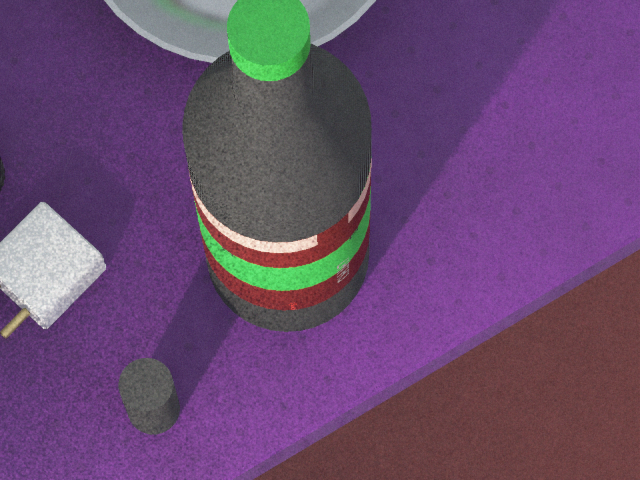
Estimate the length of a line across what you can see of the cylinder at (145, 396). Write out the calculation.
True size ≈ 2.3 cm
Opposite edges: (124, 404), (174, 387)
Size in pixels = √((174 - 124)² + (404 - 387)²) = 53 px
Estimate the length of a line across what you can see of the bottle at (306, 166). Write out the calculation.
True size ≈ 7.4 cm
Opposite edges: (188, 166), (370, 166)
Size in pixels = 370 - 188 = 182 px
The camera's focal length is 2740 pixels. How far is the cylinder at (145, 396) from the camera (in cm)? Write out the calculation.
Depth = focal length · true size / size in pixels = 2740 · 2.3 / 53 = 118.9 cm
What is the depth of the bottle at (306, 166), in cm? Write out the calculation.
Depth = focal length · true size / size in pixels = 2740 · 7.4 / 182 = 111.4 cm
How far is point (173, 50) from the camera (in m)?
1.27
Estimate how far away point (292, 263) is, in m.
1.15
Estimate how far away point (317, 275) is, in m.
1.18
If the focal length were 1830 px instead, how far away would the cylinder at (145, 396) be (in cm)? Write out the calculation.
Depth = focal length · true size / size in pixels = 1830 · 2.3 / 53 = 79.4 cm
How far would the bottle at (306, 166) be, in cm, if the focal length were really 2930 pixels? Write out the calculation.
Depth = focal length · true size / size in pixels = 2930 · 7.4 / 182 = 119.1 cm
